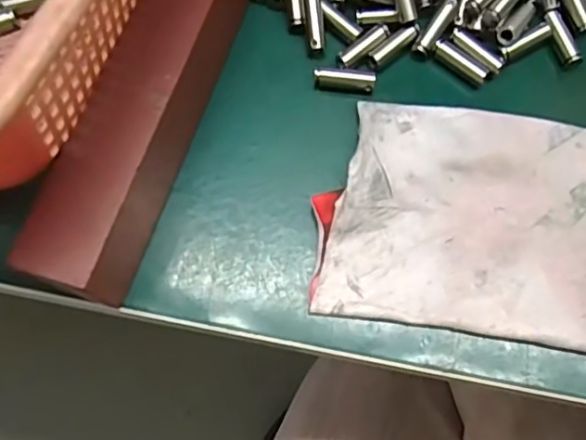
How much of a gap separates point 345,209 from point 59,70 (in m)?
0.104

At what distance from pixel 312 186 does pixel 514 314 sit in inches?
3.42

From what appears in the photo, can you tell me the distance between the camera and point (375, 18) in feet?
0.785

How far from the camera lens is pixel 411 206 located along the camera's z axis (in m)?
0.217

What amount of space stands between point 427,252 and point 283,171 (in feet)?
0.208

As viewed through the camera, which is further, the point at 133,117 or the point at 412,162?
the point at 412,162

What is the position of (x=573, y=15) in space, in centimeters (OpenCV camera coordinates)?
(11.7, -8.5, 23.8)

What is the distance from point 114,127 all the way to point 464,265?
0.131 m

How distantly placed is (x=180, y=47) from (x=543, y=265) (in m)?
0.151

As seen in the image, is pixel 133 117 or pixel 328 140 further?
pixel 328 140

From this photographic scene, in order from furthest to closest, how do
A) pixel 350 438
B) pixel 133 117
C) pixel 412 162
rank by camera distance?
pixel 350 438 > pixel 412 162 > pixel 133 117

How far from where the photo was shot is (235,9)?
0.814 ft

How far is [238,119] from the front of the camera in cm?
23.5

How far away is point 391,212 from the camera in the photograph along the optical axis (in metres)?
0.217

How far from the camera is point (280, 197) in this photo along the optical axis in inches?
8.88

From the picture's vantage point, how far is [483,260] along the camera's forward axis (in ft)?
0.694

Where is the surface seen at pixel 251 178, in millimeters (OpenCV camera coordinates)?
(-16, -16, 229)

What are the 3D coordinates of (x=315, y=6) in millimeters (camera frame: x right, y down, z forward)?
(9, -87, 239)

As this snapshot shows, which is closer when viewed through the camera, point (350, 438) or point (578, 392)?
point (578, 392)

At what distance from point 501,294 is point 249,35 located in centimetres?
14.6

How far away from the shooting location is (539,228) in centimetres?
21.4

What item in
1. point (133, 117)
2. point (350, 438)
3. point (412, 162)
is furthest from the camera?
point (350, 438)

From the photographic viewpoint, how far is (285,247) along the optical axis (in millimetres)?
220
